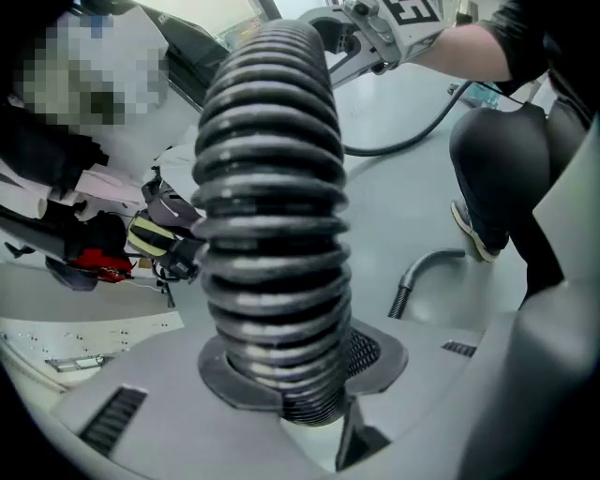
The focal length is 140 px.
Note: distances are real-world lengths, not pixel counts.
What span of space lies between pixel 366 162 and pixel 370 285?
19.40 inches

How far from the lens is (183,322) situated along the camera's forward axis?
0.75 meters

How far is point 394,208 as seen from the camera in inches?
18.38

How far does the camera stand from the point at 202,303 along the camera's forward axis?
2.321ft

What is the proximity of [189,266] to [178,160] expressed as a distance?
0.53m

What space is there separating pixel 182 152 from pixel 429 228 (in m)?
1.01

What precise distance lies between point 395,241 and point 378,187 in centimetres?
22.1

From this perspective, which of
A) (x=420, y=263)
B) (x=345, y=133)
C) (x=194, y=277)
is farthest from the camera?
(x=194, y=277)

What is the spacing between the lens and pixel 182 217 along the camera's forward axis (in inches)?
16.06

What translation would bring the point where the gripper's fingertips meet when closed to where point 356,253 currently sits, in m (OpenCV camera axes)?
(0.202, 0.006, 0.397)

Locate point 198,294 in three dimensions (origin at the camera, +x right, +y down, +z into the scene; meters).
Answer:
(-0.624, 0.350, 0.724)

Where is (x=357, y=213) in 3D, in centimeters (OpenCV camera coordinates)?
(22.2, -9.5, 52.2)

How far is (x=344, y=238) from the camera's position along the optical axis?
1.721 feet

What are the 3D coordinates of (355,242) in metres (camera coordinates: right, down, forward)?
(0.209, 0.017, 0.514)

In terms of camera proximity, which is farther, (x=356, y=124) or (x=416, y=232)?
(x=356, y=124)

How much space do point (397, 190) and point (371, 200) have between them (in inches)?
4.37

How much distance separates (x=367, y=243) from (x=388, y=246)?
79mm

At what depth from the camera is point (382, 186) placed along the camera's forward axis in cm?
49.4

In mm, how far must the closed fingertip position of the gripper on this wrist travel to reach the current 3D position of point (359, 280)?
444

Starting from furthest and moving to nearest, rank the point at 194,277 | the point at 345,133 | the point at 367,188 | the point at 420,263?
the point at 194,277 > the point at 345,133 > the point at 367,188 > the point at 420,263

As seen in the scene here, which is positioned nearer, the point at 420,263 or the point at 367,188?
the point at 420,263

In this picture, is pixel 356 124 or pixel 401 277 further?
pixel 356 124

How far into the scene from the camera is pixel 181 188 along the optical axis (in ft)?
1.25

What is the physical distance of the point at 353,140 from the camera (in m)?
0.58

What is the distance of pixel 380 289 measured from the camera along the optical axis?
45.6 centimetres

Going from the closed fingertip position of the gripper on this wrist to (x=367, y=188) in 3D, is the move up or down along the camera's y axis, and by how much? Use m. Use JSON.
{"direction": "up", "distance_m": 0.247}

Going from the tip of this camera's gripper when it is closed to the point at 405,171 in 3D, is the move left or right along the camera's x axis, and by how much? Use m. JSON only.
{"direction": "right", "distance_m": 0.412}
